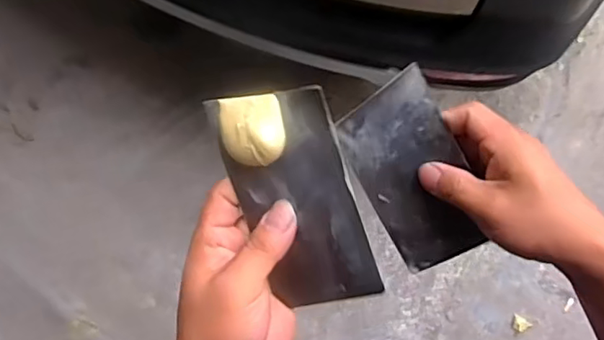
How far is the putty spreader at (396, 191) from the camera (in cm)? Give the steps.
Endpoints: (372, 94), (455, 256)
Physical size ≈ 13.0 cm
Size in the image = √((455 − 372)² + (256 − 94)²) = 182 px
Focal length ≈ 570 px
Depth = focal length × physical size ÷ size in the image = 570 × 13.0 ÷ 182 = 40.7 cm
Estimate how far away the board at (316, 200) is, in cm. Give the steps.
Endpoints: (261, 93), (326, 302)
Physical size ≈ 12.8 cm
Size in the image = √((326 − 261)² + (302 − 93)²) = 219 px
Depth = focal length × physical size ÷ size in the image = 570 × 12.8 ÷ 219 = 33.3 cm
